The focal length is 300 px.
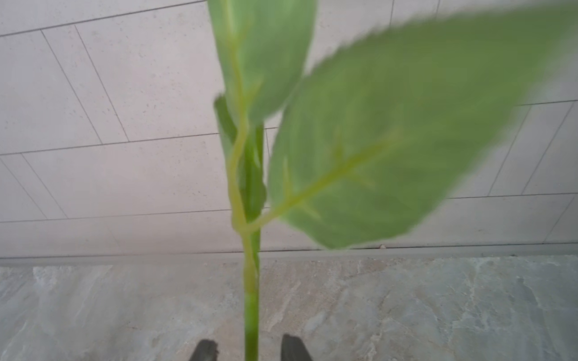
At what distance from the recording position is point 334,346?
0.370 meters

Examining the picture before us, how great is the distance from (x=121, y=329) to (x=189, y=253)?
132 mm

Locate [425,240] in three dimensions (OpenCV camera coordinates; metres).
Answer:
(0.192, 0.080, 0.462)

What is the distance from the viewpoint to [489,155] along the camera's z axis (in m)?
0.370

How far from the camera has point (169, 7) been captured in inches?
9.87

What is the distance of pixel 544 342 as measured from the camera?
1.194 ft

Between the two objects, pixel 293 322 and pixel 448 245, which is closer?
pixel 293 322

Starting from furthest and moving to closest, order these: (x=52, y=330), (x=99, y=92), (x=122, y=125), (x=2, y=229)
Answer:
1. (x=2, y=229)
2. (x=52, y=330)
3. (x=122, y=125)
4. (x=99, y=92)

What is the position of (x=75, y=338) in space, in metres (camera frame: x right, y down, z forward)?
(-0.301, 0.208, 0.390)

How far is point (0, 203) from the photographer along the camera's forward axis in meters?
0.401

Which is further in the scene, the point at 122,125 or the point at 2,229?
the point at 2,229

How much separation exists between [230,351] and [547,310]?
1.220ft

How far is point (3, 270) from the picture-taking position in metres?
0.473

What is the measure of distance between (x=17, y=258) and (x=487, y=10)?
2.400 ft

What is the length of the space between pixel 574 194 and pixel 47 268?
0.771m

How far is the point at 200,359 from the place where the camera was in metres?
0.080

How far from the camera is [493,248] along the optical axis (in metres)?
0.448

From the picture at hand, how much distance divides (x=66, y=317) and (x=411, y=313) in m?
0.482

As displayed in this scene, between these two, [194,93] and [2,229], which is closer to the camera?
[194,93]

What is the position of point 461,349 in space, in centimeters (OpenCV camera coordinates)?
(18.8, 17.3, 36.3)

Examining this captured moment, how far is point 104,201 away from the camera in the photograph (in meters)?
0.402

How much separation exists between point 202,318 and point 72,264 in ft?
0.872

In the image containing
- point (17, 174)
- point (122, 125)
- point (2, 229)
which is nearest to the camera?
point (122, 125)
